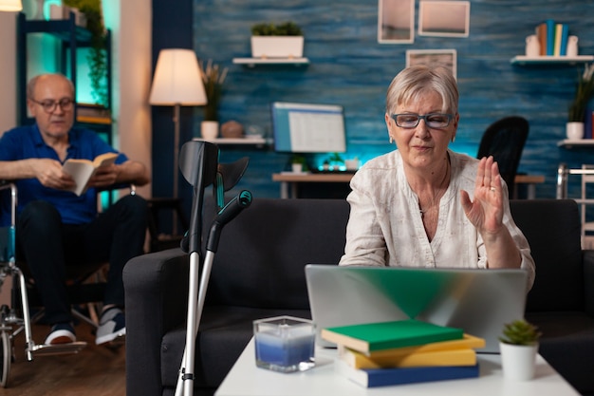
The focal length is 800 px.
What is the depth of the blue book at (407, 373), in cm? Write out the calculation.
Opposite edges: (339, 371), (478, 376)
Real span ≈ 23.1 cm
Span in pixels = √((478 − 339)² + (376 − 371)²) = 139 px
Depth = focal length × real span / span in pixels = 800 × 23.1 / 139 = 132.9 cm
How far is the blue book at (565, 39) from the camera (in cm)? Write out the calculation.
Opposite edges: (566, 23), (563, 55)
Real span ≈ 21.1 cm
Span in pixels = √((566 − 563)² + (55 − 23)²) = 32 px
Depth = focal length × real span / span in pixels = 800 × 21.1 / 32 = 527.5 cm
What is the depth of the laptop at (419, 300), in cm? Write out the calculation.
Opposite edges: (309, 306), (524, 311)
Real span ≈ 38.5 cm
Span in pixels = √((524 − 309)² + (311 − 306)²) = 215 px
Depth = focal length × real span / span in pixels = 800 × 38.5 / 215 = 143.3 cm
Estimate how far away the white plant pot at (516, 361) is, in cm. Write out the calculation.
Opposite edges: (518, 345), (518, 381)
Real span ≈ 6.1 cm
Span in pixels = 381 − 345 = 36 px
Depth = focal length × real span / span in pixels = 800 × 6.1 / 36 = 135.6 cm
